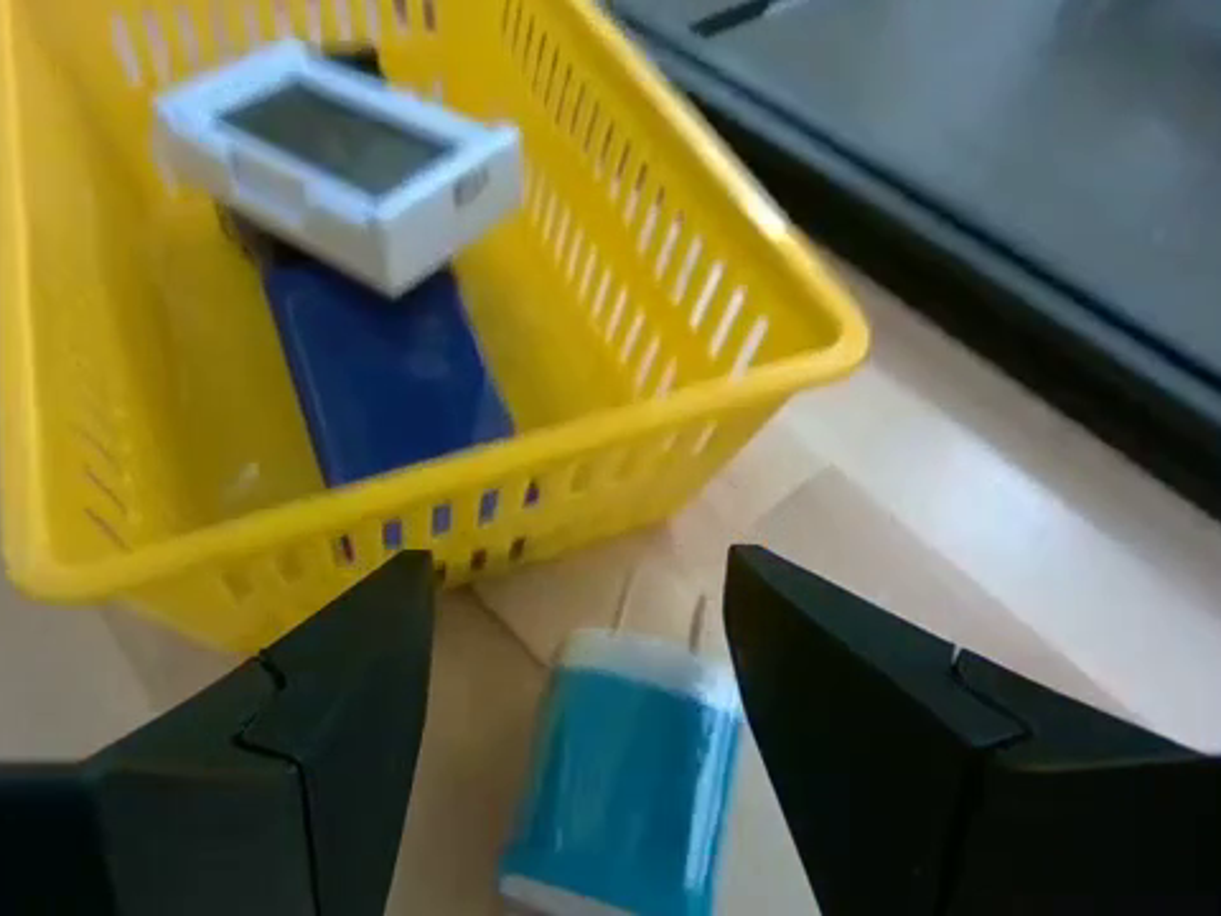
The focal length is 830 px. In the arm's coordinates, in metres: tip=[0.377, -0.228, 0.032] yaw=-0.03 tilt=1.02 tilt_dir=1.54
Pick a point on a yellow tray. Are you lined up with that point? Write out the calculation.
Yellow tray: pixel (657, 306)
Spot straight below the gripper: (595, 624)
Offset right in the image ~ 0.016 m
Offset up in the image ~ 0.068 m
Image right, in the arm's axes = (cos(yaw), sin(yaw)) = (cos(-0.03), sin(-0.03)) = (1.000, -0.030)
Image up, in the arm's axes = (-sin(yaw), cos(yaw)) = (0.030, 1.000)
Move = offset right * image right + offset up * image up = 0.016 * (1.000, -0.030) + 0.068 * (0.030, 1.000) = (0.018, 0.068) m
Target = tip + move = (0.377, -0.228) + (0.018, 0.068) = (0.395, -0.160) m
Distance to move = sqrt(0.018**2 + 0.068**2) = 0.070 m
Lined up (within 0.02 m)? 0.070 >= 0.02, so no
